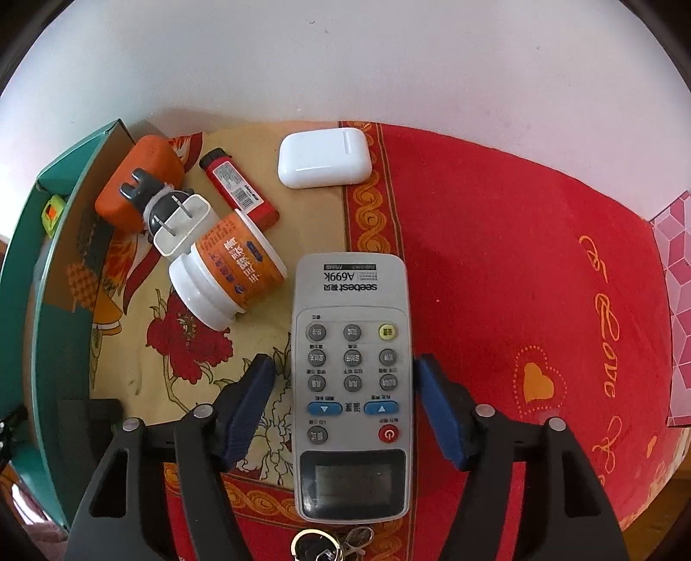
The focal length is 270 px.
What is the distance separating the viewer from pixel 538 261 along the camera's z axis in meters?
0.14

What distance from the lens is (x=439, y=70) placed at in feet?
0.39

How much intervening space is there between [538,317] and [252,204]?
181mm

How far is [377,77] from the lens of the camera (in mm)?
131

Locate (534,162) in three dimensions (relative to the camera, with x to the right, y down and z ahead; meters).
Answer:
(0.161, -0.109, 0.166)

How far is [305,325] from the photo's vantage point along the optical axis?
0.374 feet

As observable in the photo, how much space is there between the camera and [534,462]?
0.06 meters

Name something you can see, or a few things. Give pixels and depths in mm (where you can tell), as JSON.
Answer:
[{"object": "grey remote", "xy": [350, 344], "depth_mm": 111}, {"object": "orange charger", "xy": [160, 159], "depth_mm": 124}, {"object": "pink box", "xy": [673, 302]}, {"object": "white plug", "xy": [181, 224], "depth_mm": 114}, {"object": "white earbud case", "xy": [324, 157], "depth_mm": 138}, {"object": "red lighter", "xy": [237, 194], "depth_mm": 140}]

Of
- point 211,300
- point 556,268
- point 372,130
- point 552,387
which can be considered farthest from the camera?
point 372,130

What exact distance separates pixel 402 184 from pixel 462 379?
118 millimetres

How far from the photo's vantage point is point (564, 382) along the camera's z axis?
118mm

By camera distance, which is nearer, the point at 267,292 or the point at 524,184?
the point at 267,292

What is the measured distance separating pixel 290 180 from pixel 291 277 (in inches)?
2.25

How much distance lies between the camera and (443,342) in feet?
0.42

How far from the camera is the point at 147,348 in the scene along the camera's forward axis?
0.12m

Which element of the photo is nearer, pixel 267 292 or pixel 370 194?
pixel 267 292

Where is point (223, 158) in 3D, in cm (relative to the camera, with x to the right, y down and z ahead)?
(-8.2, -8.9, 15.0)

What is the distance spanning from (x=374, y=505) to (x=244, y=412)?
6.7cm
